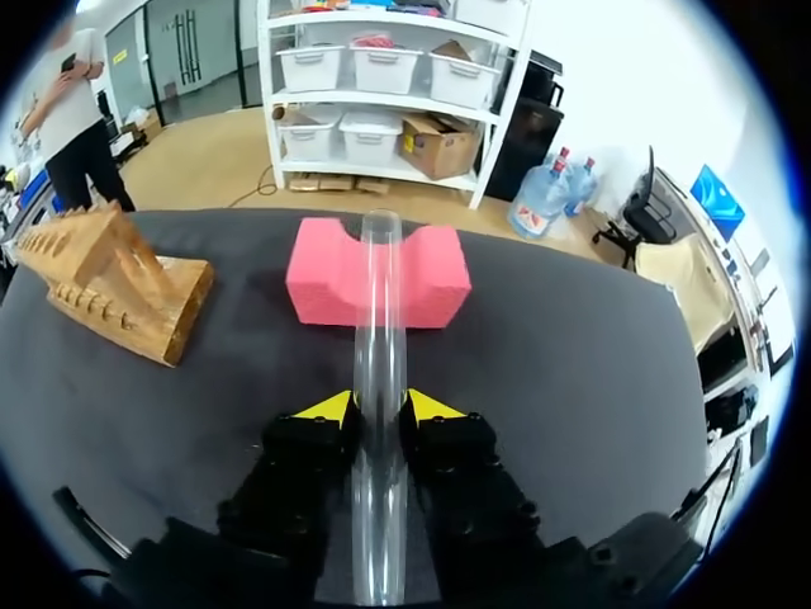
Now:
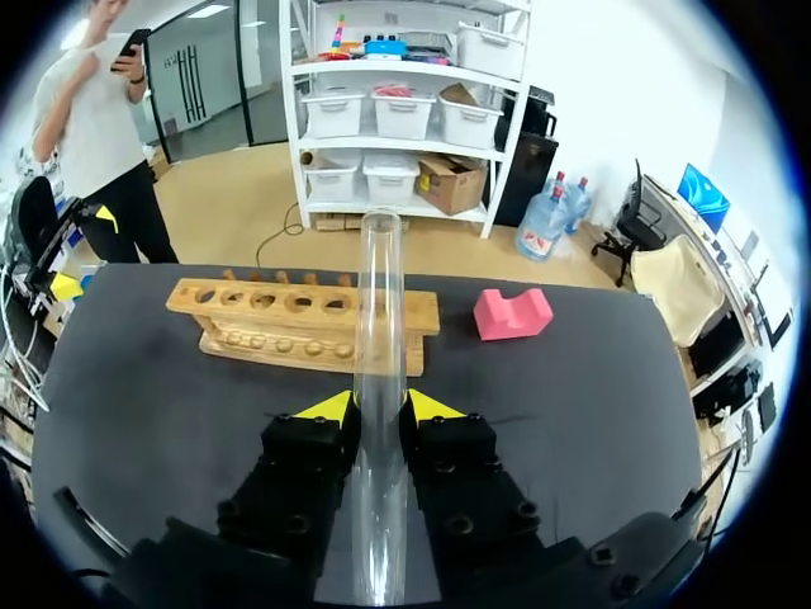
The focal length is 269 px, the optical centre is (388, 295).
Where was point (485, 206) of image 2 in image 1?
[476, 173]
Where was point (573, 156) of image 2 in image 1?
[580, 134]
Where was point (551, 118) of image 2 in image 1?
[558, 88]
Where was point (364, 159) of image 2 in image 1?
[343, 116]
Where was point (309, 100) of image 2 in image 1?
[284, 53]
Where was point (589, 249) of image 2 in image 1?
[590, 235]
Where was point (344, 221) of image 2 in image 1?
[318, 181]
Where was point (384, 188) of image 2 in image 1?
[362, 146]
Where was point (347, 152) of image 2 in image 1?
[325, 109]
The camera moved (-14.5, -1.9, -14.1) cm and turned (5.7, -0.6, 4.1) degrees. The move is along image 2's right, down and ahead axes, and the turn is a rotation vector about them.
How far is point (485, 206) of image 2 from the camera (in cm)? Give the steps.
Match in image 1: (476, 173)
Lens distortion: too large to triangulate
Estimated depth ≈ 162.0 cm
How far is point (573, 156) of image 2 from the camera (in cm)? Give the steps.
Match in image 1: (580, 134)
Lens distortion: too large to triangulate
Estimated depth ≈ 148.0 cm
